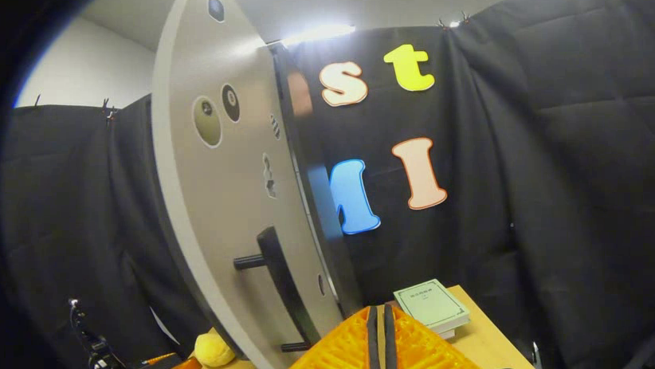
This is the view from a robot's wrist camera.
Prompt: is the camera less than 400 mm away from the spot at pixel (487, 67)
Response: no

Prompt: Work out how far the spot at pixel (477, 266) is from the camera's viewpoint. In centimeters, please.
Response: 89.2 cm

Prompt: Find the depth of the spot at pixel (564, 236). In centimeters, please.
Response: 55.7 cm

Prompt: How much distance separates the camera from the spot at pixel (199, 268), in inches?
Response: 5.4 in

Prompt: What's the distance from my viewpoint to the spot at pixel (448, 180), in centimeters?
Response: 93.9 cm

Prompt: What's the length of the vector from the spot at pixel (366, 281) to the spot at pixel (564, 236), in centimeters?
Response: 77.8 cm

